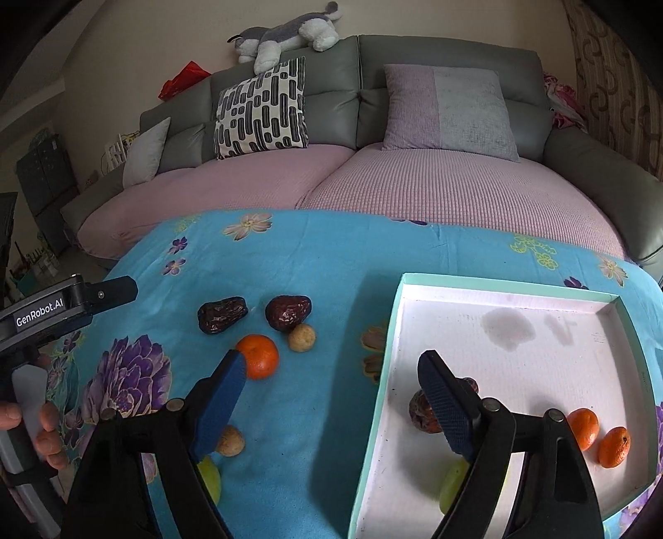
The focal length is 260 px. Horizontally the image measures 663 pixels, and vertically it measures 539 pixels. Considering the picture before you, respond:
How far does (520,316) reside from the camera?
0.20 m

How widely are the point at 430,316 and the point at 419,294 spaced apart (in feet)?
0.08

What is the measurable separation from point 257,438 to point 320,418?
5.1 centimetres

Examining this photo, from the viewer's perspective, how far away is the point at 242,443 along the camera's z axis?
148 mm

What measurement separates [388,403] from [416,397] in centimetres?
2.9

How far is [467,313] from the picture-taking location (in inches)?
8.33

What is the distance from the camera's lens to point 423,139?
1.856 ft

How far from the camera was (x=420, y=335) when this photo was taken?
0.20 m

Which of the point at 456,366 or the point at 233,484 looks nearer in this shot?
the point at 233,484

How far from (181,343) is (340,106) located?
0.91 meters

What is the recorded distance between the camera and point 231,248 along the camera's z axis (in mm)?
345

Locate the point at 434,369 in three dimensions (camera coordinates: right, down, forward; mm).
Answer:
(42, 34, 93)

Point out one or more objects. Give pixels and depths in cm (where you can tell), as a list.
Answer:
- tray (518, 286): 19.4 cm
- tablecloth (332, 257): 29.9 cm
- wrinkled date (421, 411): 13.5 cm
- green fruit (452, 483)

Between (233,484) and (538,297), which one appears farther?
(538,297)

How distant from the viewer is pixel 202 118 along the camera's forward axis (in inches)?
38.68

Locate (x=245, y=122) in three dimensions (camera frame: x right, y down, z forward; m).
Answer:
(-0.291, -0.561, 0.712)

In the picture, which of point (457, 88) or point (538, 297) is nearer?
point (538, 297)

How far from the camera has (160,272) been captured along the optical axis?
1.082ft
